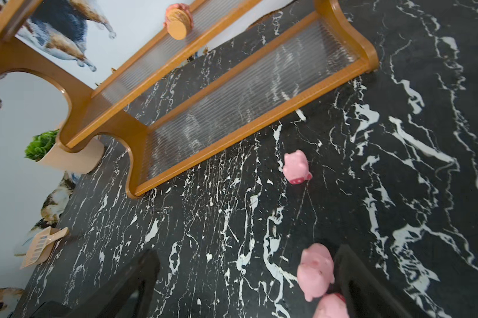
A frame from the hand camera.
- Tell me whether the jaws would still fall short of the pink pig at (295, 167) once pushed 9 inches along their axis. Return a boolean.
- False
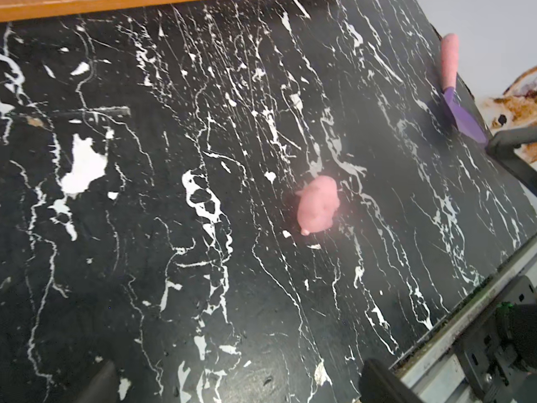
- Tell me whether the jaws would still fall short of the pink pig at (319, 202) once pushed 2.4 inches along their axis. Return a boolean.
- True
